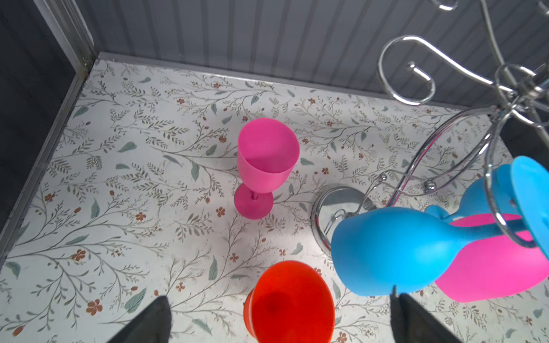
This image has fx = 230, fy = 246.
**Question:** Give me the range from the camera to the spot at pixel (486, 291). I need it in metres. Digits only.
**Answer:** 0.228

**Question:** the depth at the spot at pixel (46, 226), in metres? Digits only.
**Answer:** 0.356

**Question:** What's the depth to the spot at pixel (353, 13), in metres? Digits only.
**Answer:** 0.511

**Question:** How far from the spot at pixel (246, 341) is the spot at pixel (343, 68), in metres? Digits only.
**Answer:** 0.615

